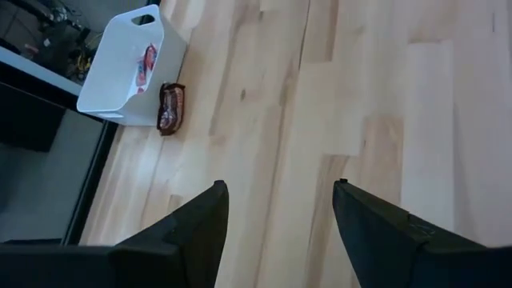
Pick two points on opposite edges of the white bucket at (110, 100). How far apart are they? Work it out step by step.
Real size ≈ 15.6 cm
Edge pixels: (97, 50), (175, 81)
Size in the image = sqrt((175 - 97)^2 + (81 - 50)^2) = 84 px
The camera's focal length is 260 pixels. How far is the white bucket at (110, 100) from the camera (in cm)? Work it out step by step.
Depth = focal length * real size / size in the image = 260 * 15.6 / 84 = 48.3 cm
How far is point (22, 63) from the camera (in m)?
1.41
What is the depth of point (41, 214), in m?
2.04
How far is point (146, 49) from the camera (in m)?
0.51
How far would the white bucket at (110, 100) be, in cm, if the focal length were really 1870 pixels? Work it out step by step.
Depth = focal length * real size / size in the image = 1870 * 15.6 / 84 = 347.3 cm
